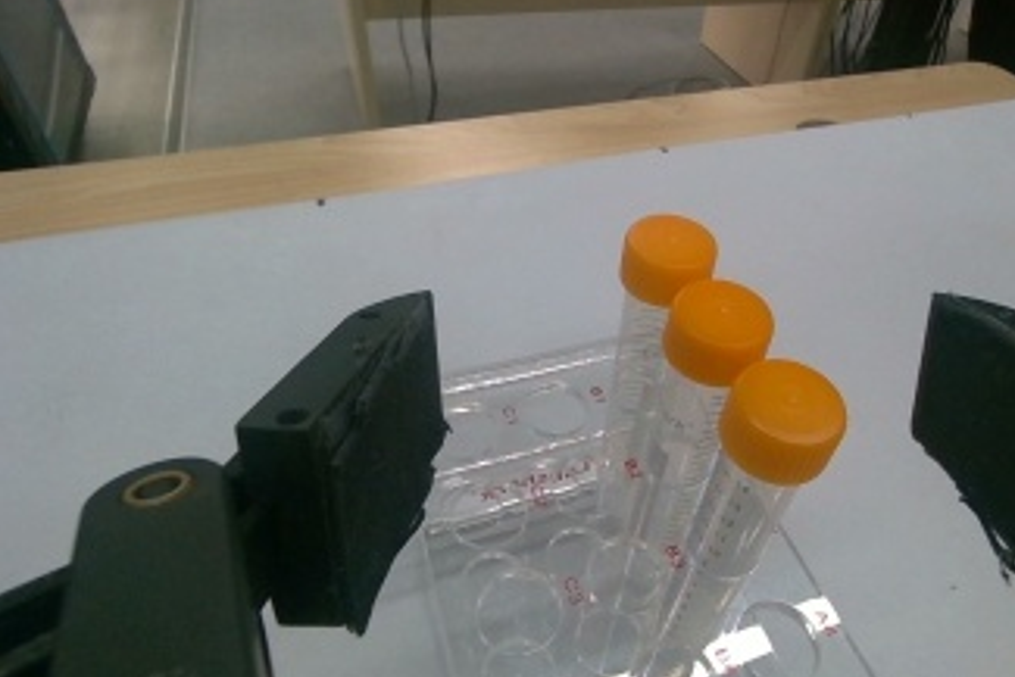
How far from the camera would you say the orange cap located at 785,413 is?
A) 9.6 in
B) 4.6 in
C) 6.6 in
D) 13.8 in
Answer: B
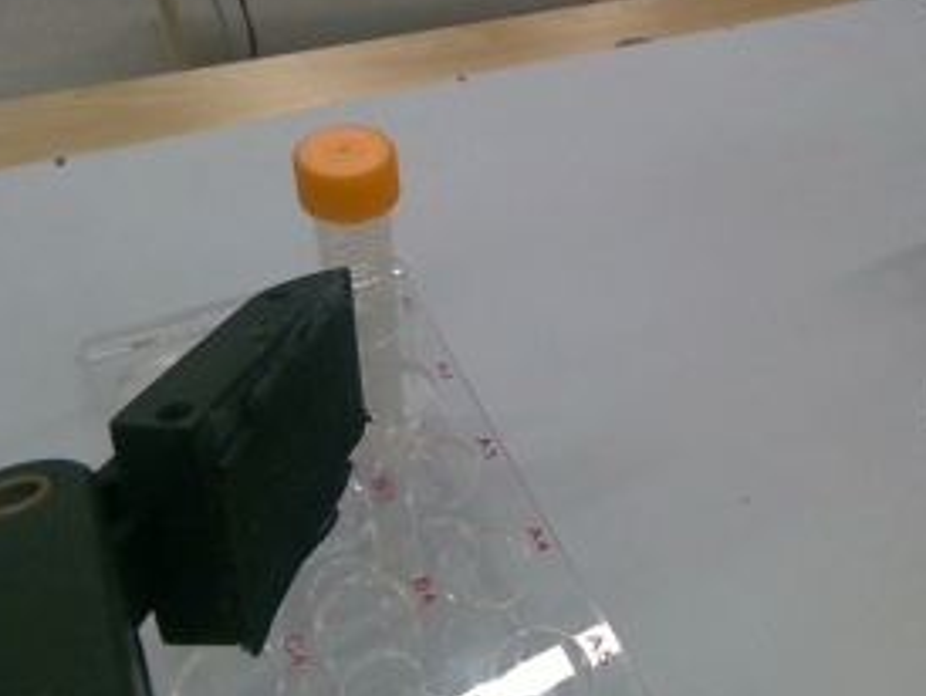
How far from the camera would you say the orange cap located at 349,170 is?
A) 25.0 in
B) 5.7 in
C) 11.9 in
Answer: B
